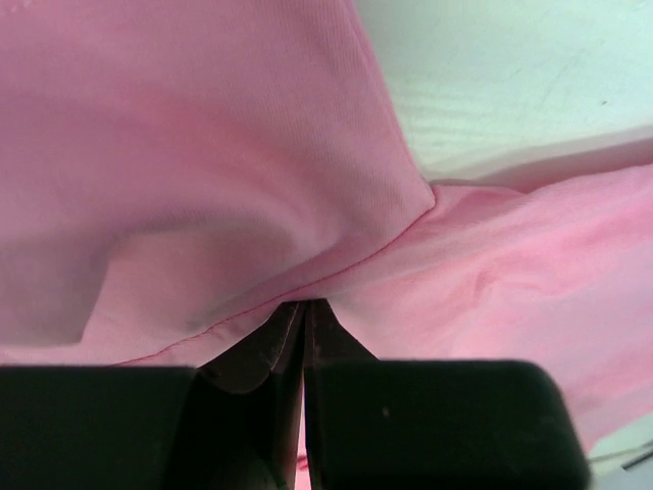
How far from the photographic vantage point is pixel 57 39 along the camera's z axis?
8.9cm

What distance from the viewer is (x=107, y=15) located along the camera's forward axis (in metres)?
0.087

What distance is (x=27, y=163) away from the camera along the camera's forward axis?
0.346 ft

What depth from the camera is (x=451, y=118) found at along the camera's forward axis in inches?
4.17

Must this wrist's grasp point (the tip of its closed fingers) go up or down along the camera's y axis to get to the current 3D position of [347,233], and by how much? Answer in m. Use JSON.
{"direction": "up", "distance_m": 0.024}

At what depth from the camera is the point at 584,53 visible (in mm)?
102

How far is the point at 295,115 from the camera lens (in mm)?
116

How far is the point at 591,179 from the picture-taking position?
14.3 centimetres

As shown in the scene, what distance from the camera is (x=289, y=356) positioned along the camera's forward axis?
0.279ft

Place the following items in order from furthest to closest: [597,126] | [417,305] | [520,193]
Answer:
[417,305], [520,193], [597,126]

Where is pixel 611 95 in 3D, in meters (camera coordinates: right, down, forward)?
(0.085, -0.046, 0.116)

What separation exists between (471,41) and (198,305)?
124 millimetres

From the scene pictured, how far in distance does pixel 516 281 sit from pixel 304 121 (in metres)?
0.116

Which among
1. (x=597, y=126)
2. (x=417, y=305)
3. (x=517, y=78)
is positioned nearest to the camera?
(x=517, y=78)

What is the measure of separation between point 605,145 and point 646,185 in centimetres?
3.0

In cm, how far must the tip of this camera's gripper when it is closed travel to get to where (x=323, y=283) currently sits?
1.2

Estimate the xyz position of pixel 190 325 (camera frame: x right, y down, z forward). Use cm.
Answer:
(-5.3, 2.9, 15.9)

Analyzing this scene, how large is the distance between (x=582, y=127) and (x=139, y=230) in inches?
5.63

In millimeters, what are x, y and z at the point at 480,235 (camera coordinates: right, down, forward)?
(61, -6, 154)

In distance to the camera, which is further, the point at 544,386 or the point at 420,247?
the point at 420,247

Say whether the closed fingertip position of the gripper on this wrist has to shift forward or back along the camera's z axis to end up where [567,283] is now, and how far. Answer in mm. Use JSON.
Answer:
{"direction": "forward", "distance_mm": 27}

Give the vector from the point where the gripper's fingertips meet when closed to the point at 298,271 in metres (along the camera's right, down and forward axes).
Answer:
(-0.004, -0.009, 0.005)

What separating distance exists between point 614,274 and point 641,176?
0.171 ft

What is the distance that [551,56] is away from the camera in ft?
0.325

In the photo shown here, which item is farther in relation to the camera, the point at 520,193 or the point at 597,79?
the point at 520,193

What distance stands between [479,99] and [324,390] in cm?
9.5

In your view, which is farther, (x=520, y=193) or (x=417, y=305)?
(x=417, y=305)
